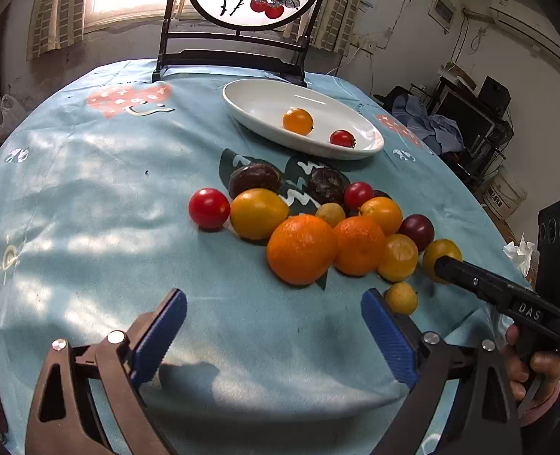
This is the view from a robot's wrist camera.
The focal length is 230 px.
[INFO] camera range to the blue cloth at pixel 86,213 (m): 0.14
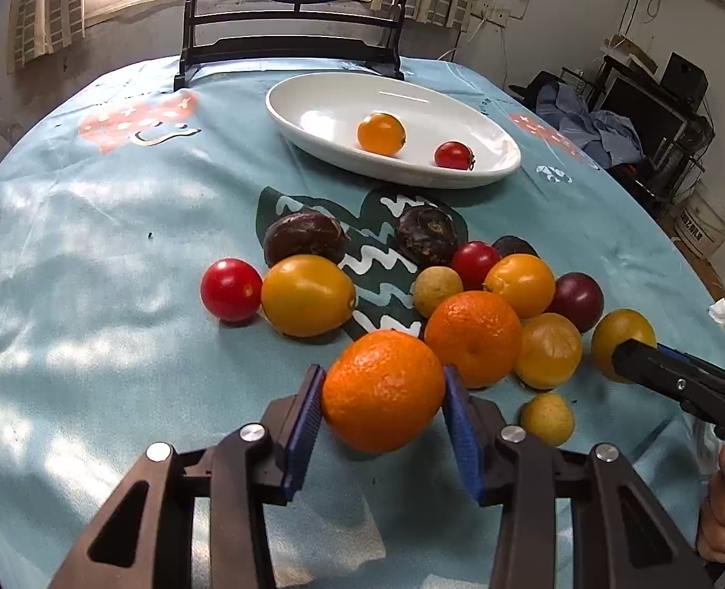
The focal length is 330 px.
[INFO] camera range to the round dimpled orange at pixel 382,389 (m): 0.10
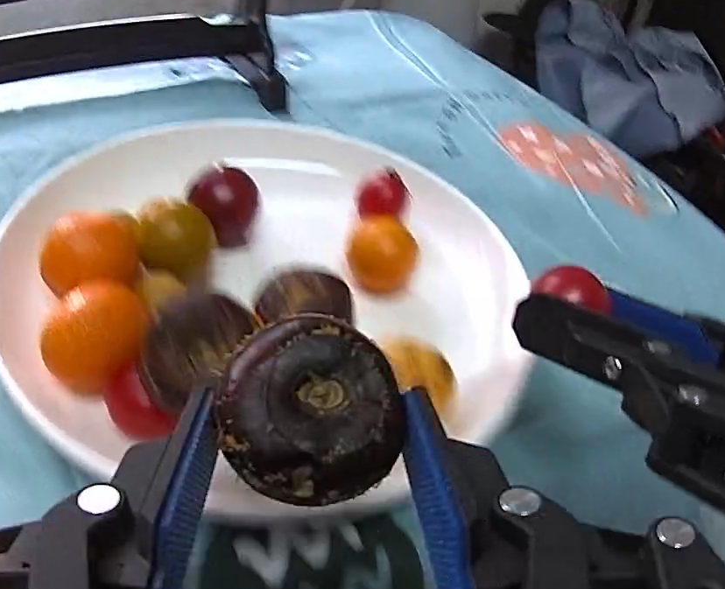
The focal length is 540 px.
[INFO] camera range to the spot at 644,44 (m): 1.08
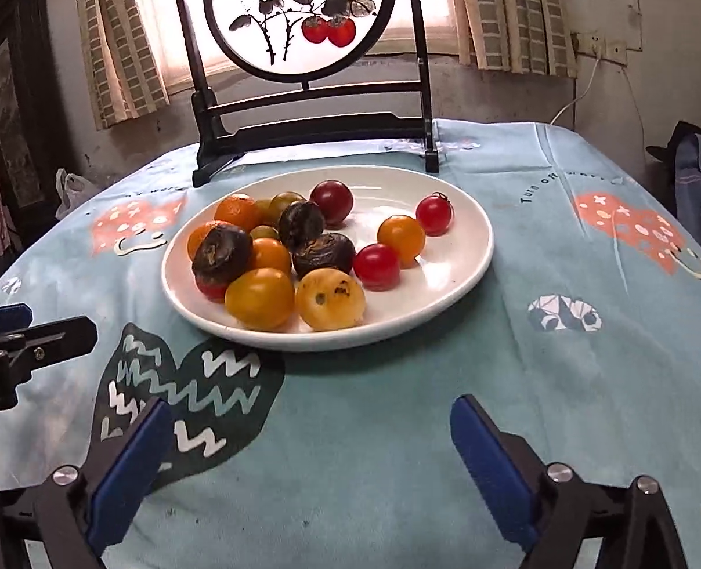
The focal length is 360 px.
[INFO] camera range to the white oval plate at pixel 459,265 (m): 0.25
